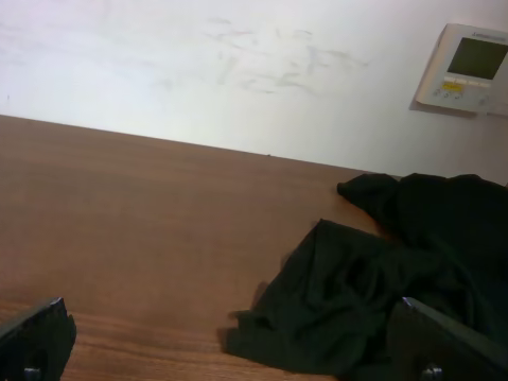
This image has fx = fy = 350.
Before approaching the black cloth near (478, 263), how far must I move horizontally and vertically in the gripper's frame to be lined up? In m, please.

Move 0.280 m to the right and 0.165 m down.

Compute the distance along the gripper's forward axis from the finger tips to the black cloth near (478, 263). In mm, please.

246 mm more.

